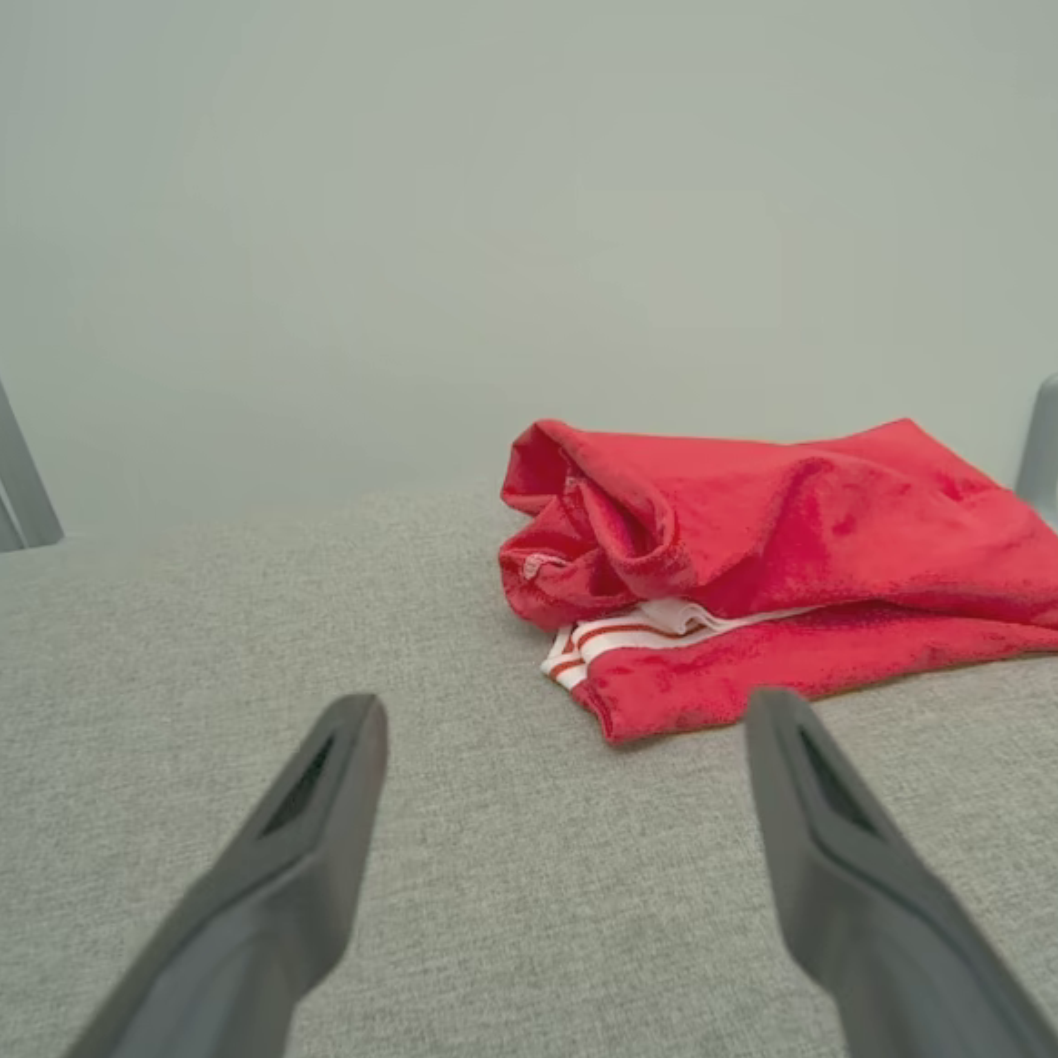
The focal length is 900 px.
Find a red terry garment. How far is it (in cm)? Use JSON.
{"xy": [729, 566], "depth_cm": 28.4}
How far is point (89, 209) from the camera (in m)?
0.634
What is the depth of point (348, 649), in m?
0.329
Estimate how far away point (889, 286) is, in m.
0.803
